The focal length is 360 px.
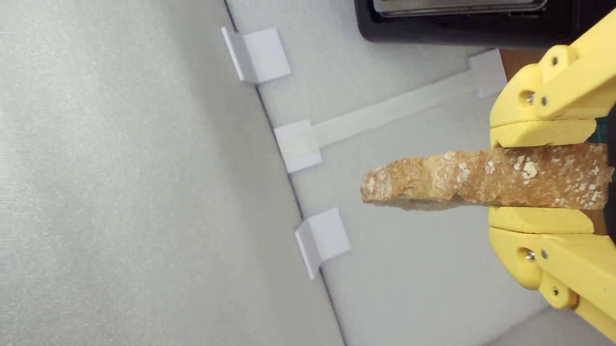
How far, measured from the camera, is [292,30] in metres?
0.49

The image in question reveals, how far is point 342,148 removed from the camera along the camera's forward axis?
53.6 cm

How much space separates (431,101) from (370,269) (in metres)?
0.28

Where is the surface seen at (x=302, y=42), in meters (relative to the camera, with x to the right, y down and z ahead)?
(0.007, -0.193, 0.499)

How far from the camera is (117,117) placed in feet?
1.13

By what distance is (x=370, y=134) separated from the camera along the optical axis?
53.3cm

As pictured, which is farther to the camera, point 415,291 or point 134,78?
point 415,291

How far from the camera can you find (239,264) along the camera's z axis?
1.398 feet

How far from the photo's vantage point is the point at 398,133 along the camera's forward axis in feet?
1.76

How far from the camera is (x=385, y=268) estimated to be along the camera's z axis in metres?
0.59

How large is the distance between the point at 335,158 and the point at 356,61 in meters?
0.14

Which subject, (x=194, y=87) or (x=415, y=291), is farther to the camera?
(x=415, y=291)

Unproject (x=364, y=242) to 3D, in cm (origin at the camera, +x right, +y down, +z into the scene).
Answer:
(11.0, 10.2, 58.0)

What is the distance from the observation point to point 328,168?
544mm

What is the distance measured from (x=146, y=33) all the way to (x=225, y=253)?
0.25 metres

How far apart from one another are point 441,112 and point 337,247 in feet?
0.86

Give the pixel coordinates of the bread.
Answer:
[481,184]
